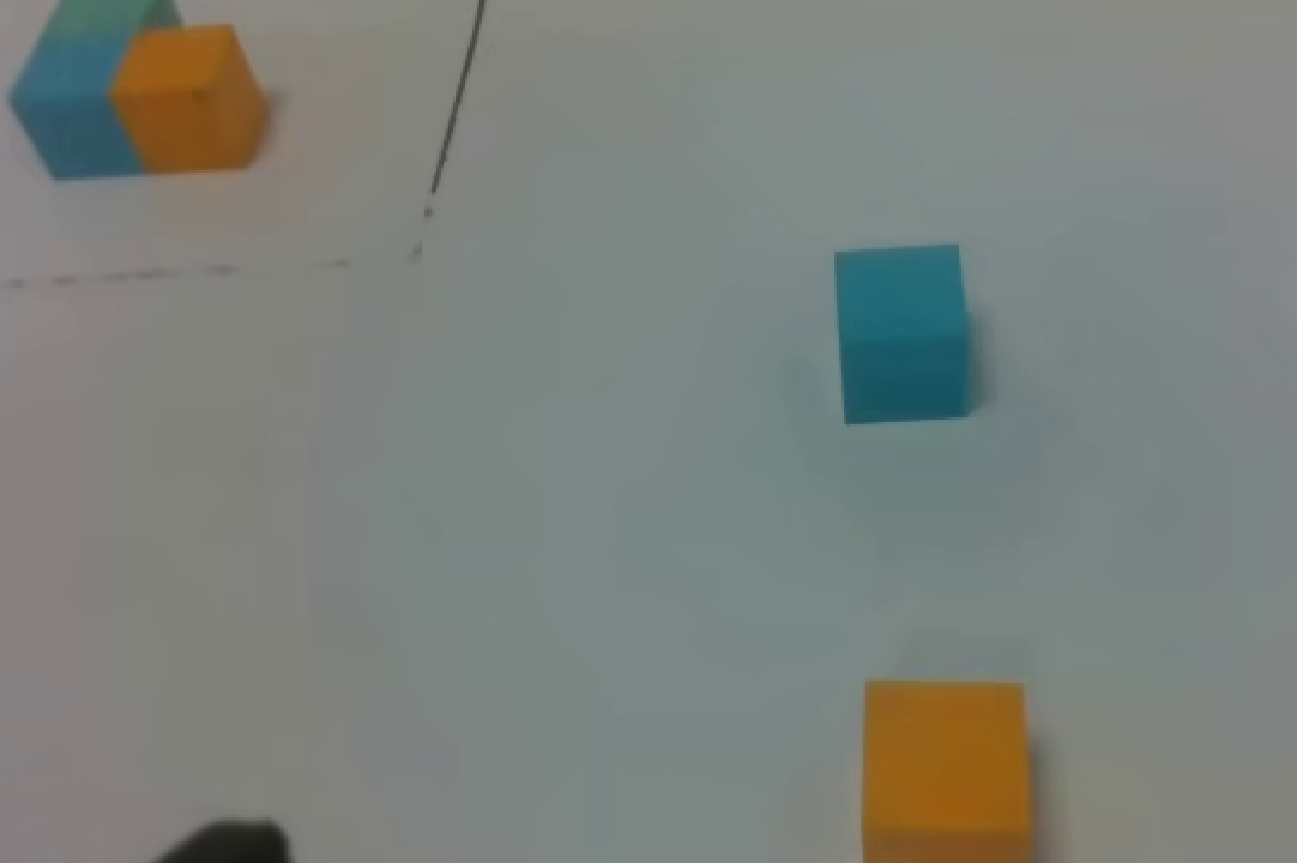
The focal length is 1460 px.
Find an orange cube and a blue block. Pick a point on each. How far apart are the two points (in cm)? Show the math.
Orange cube: at (945, 744), depth: about 35.4 cm
Blue block: at (902, 317), depth: about 44.8 cm
Offset in the image plane: about 11.6 cm
Depth offset = 44.8 - 35.4 = 9.4 cm
Total distance = sqrt(offset in the image plane^2 + depth offset^2) = sqrt(11.6^2 + 9.4^2) = 14.9 cm
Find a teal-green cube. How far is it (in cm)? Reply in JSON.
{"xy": [121, 5], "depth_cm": 56.9}
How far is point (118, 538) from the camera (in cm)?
44.7
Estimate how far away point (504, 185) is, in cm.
55.2
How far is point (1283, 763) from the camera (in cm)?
38.9
